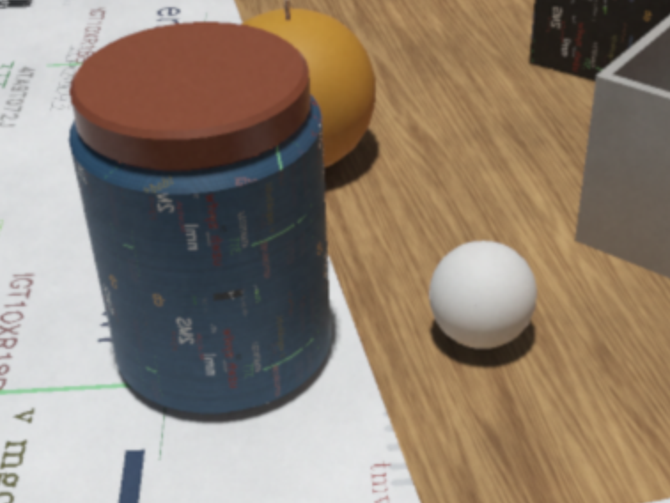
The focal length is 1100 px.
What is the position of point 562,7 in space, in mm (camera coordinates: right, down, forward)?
(125, -133, 605)

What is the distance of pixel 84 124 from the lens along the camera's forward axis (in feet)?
1.180

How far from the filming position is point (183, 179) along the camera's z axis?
353mm

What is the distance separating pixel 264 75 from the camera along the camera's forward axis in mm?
371

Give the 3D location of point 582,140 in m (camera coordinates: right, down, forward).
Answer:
(0.128, -0.057, 0.569)

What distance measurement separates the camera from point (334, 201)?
532 millimetres

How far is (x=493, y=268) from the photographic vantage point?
1.378 feet

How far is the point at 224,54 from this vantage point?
1.262 feet

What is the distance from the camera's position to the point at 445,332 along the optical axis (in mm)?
436

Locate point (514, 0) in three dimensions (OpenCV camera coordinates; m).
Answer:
(0.115, -0.160, 0.705)

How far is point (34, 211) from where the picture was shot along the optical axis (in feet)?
1.749

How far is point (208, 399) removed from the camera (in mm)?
408
